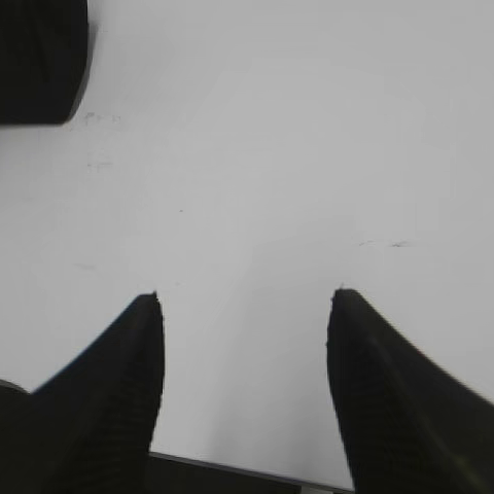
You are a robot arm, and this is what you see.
How far above or below the gripper's pointing line does the black bag at <0, 62> sit in the in-hand camera, in centimetres?
2.7 cm up
Could you work out how far sideways the hand has to go to line up with the black bag at <0, 62>, in centimetres?
18.5 cm left
Tell me the distance between the camera and the black bag at <0, 62>. Answer in centimetres.
39.2 cm
